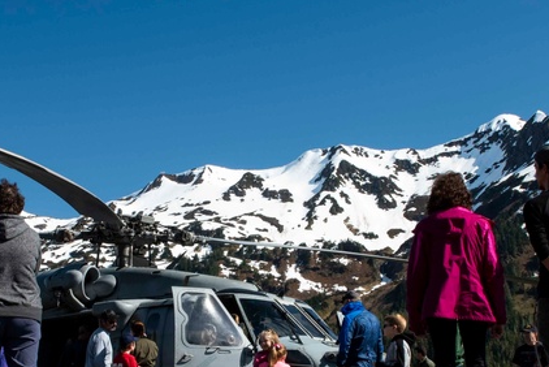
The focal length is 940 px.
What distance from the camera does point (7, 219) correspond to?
810 centimetres

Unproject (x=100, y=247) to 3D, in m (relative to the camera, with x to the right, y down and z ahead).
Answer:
(-2.70, 1.01, 14.57)

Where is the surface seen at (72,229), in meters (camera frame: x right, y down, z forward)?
(-3.26, 0.75, 15.12)

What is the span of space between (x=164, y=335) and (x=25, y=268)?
5152 millimetres

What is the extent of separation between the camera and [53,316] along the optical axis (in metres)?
13.6

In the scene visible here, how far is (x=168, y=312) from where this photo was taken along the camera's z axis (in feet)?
42.8

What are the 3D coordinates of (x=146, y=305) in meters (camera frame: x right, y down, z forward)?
(-1.82, 1.73, 13.27)

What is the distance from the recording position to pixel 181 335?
12.7 metres

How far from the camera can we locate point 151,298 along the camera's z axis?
13.5m

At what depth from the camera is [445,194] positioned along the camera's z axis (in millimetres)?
7994

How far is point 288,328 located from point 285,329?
0.06m

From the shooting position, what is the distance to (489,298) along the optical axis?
7571mm

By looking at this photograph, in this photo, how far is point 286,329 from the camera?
13.2m

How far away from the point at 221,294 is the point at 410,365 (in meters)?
3.16

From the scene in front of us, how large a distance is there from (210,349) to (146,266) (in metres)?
2.53

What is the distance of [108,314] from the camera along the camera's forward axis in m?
11.8
